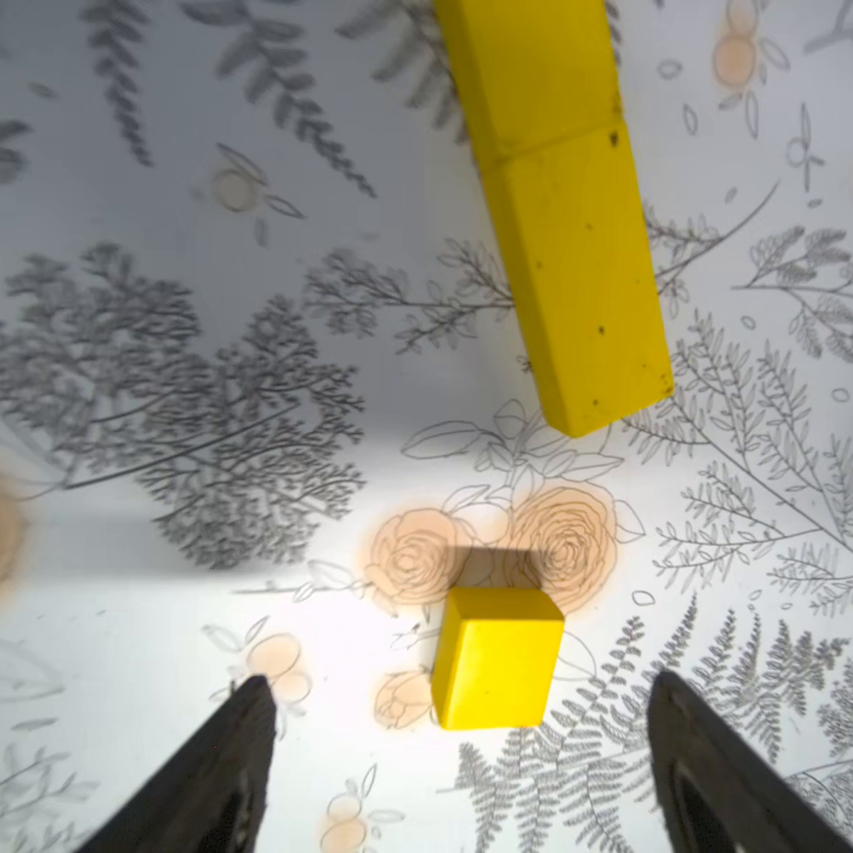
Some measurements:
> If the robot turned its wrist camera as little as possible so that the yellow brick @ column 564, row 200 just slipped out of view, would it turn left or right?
left
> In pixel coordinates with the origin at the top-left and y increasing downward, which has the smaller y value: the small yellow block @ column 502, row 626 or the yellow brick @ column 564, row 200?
the yellow brick
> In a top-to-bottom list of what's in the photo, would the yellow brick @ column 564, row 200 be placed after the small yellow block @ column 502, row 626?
no
